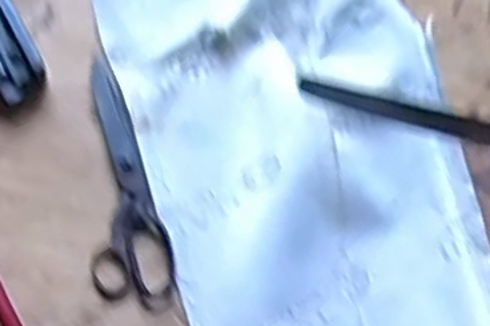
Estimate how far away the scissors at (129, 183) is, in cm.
60.0
